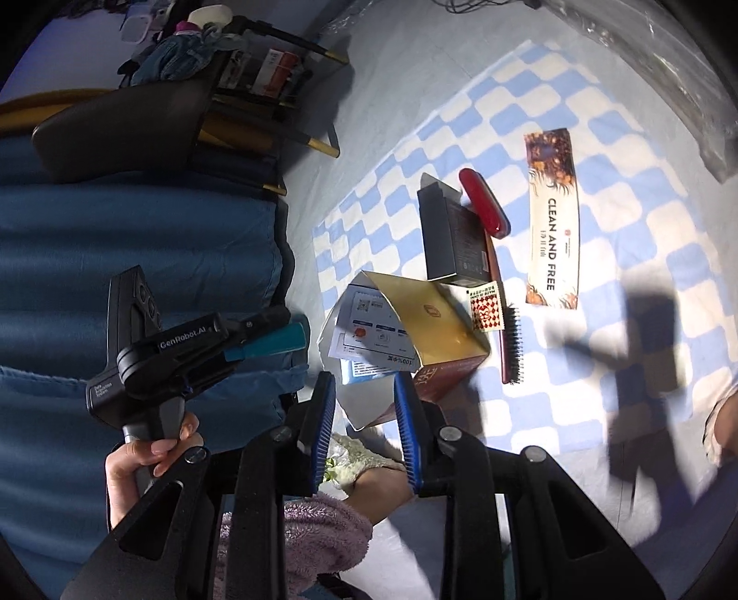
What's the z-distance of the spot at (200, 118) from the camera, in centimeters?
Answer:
56.1 centimeters
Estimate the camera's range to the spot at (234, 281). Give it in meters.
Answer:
0.813 meters
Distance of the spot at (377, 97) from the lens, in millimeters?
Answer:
591 millimeters
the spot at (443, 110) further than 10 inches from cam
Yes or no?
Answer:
yes
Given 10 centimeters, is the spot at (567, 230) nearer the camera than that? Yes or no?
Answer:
no
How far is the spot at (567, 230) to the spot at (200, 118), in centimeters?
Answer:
86.6 centimeters
